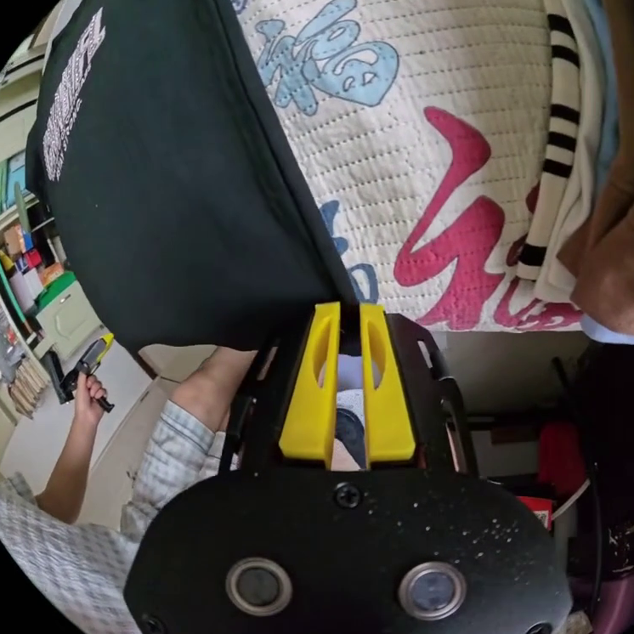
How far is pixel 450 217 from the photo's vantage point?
157 mm

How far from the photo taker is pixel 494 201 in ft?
0.451

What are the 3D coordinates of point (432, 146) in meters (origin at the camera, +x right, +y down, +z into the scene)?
(0.077, -0.121, 0.131)

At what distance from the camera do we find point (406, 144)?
0.135 metres

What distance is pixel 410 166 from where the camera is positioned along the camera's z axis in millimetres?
144

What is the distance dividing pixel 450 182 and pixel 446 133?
3.7 cm

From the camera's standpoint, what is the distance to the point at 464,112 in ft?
0.357

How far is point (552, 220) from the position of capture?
0.113 metres

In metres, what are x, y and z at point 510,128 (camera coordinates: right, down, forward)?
(0.130, -0.135, 0.101)

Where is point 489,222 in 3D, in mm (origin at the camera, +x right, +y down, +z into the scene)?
(133, -75, 147)

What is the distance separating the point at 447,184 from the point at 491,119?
2.46 inches

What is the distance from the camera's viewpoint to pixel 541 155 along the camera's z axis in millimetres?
100

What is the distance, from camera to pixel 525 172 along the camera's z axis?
0.372ft

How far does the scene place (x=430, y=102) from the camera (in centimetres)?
11.3
